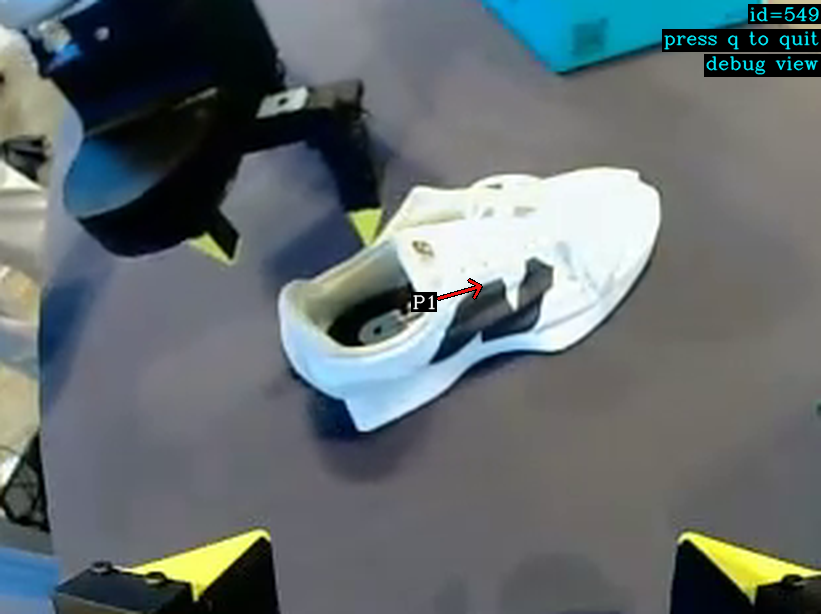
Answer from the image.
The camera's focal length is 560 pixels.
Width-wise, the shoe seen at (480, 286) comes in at 13 centimeters.
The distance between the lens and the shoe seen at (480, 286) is 34 centimeters.
